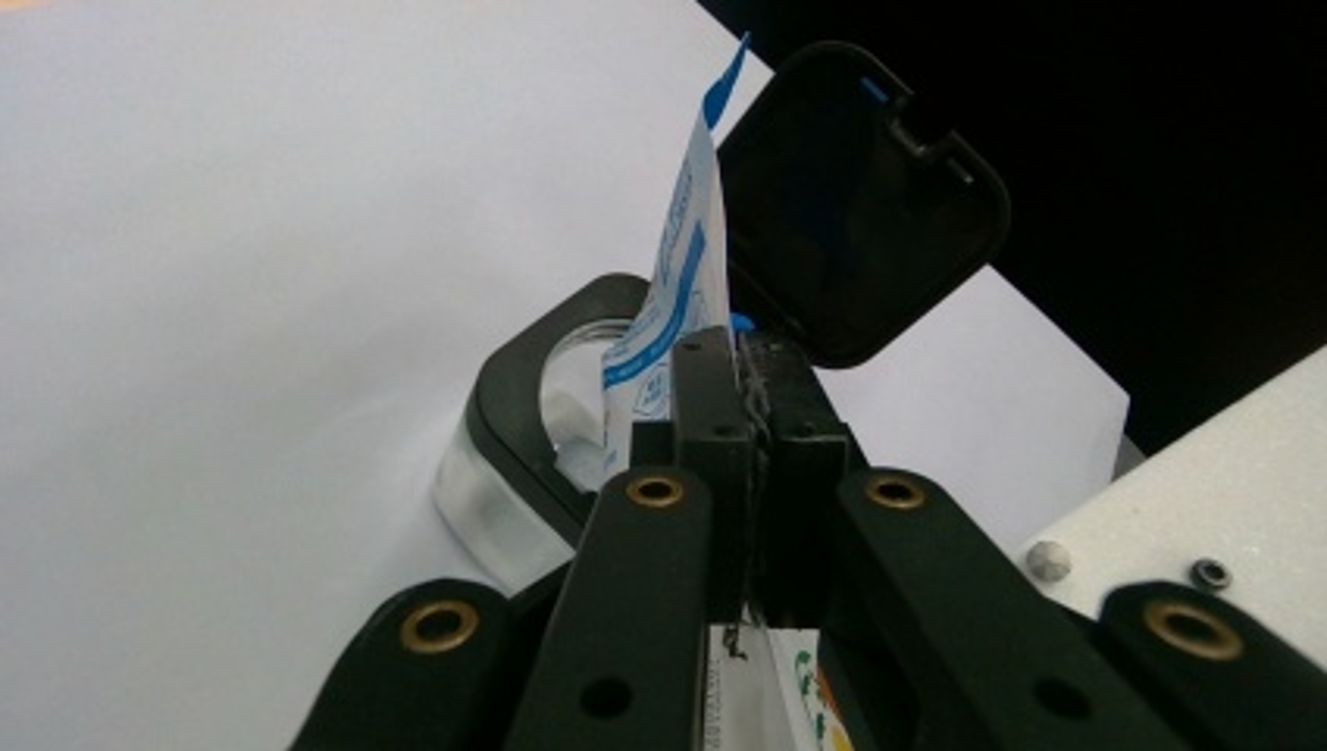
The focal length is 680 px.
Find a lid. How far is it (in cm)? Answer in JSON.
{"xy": [865, 195], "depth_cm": 18.2}
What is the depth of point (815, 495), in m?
0.08
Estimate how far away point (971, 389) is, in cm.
38.1
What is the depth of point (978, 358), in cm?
39.7
